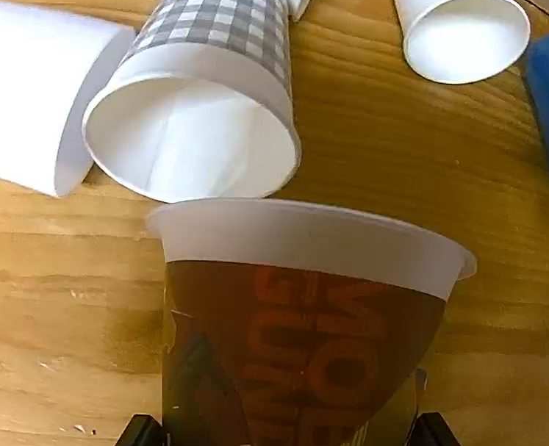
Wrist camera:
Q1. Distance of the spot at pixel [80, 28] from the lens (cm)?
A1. ~13 cm.

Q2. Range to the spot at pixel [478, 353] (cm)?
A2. ~20 cm.

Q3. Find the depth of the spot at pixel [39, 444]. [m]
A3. ~0.13 m.

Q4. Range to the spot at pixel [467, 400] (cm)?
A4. ~19 cm.

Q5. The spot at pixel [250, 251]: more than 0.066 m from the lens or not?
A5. Yes.

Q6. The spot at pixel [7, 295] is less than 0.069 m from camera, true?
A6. No.

